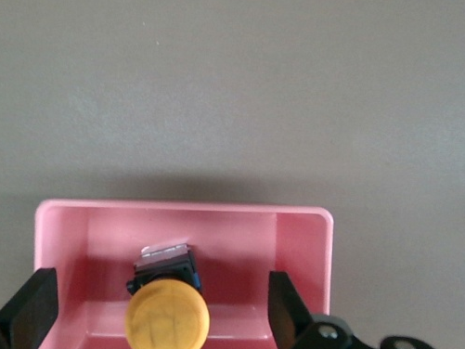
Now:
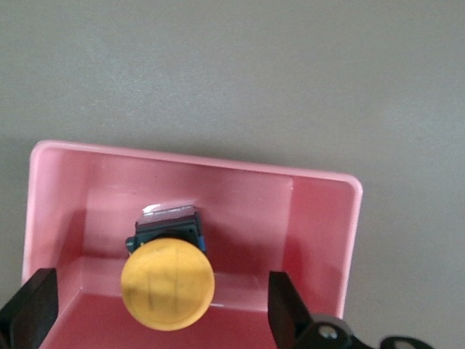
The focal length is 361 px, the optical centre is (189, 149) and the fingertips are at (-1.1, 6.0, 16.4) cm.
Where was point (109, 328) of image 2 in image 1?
out of view
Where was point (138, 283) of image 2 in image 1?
[140, 324]
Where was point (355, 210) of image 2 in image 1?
[329, 237]
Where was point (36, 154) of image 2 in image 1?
[40, 213]
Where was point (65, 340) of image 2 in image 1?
out of view
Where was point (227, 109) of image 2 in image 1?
[210, 152]
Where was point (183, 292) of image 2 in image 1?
[181, 329]
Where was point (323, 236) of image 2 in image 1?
[304, 262]
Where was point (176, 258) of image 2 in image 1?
[172, 298]
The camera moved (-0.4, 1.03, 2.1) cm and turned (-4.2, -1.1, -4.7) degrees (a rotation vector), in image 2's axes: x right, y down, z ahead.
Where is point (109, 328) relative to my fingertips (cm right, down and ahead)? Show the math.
In image 1: out of view, so can't triangulate
Depth by eye ≈ 19.8 cm
Right of the camera = (x - centre x) · depth / focal length = (109 - 189) · 19.8 / 361 = -4.4 cm
Down from the camera = (y - centre y) · depth / focal length = (328 - 149) · 19.8 / 361 = 9.8 cm
Offset = (right, down, depth) - fingertips = (-4.4, 9.8, 19.8) - (-1.1, 6.0, 16.4) = (-3.3, 3.8, 3.4) cm
Between the fingers? no
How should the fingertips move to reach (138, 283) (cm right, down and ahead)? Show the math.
In image 1: (140, 324)
Lens distortion: small
Corrected for the turn = (140, 324) rotated by (4.2, 1.1, 4.7) degrees = (136, 288)
Disparity in y = 288 - 283 = 5 px, too small to triangulate
Depth by eye ≈ 14.5 cm
Right of the camera = (x - centre x) · depth / focal length = (138 - 189) · 14.5 / 361 = -2.0 cm
Down from the camera = (y - centre y) · depth / focal length = (283 - 149) · 14.5 / 361 = 5.4 cm
Offset = (right, down, depth) - fingertips = (-2.0, 5.4, 14.5) - (-1.1, 6.0, 16.4) = (-0.9, -0.6, -1.9) cm
Between the fingers? yes
